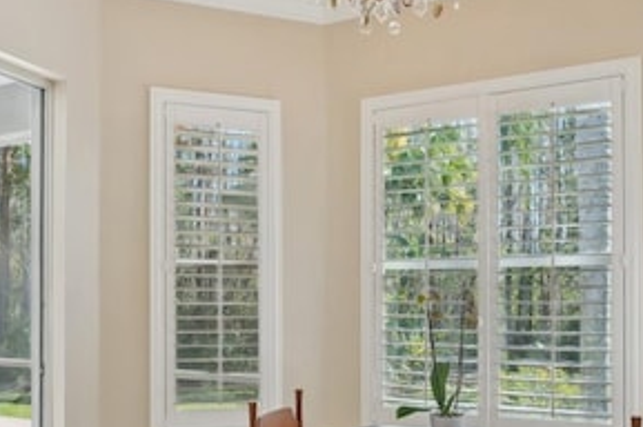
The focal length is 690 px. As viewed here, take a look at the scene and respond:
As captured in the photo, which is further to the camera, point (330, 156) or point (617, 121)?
point (330, 156)

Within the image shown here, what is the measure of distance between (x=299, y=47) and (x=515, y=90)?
1.27 m

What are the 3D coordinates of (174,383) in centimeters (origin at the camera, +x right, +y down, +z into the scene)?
(-79, 92, 363)

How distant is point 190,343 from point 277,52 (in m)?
1.72

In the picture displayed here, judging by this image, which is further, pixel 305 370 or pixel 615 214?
pixel 305 370

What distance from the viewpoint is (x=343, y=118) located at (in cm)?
407

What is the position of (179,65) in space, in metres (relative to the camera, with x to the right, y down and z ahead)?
(-0.77, -0.79, 3.85)

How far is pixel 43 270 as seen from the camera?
3380mm

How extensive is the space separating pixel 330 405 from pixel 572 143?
1.91 meters

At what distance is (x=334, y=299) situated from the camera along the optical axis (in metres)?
3.96

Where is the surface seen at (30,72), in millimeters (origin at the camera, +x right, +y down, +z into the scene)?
(-1380, -655, 3356)

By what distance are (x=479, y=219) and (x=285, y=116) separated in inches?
49.2

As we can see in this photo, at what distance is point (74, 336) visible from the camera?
11.1ft

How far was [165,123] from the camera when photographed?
377cm

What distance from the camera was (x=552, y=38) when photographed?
11.6 feet

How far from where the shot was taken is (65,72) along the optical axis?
346 centimetres

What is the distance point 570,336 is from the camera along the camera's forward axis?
3303 mm

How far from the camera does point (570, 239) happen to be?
3.37 meters

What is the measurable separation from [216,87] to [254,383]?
5.41 ft

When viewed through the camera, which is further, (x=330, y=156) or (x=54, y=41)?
(x=330, y=156)

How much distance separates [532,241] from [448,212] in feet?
1.52
